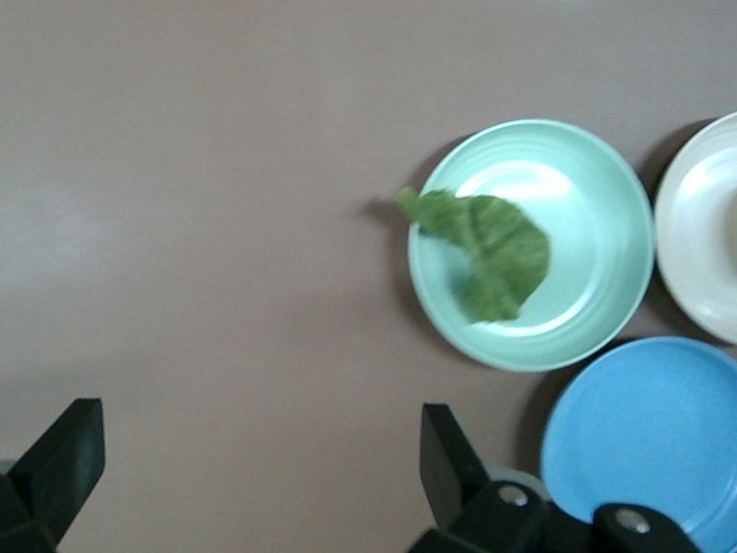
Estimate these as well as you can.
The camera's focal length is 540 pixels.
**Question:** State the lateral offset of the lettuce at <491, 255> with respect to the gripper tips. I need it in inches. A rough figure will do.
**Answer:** 6 inches right.

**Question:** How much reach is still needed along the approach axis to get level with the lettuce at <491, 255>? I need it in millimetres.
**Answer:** About 264 millimetres.

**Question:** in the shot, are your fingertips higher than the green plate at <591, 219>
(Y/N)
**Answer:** N.

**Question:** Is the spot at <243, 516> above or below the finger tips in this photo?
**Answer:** Below.

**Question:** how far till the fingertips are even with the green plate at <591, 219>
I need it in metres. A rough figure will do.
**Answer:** About 0.28 metres.

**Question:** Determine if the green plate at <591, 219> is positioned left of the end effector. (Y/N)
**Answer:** N.

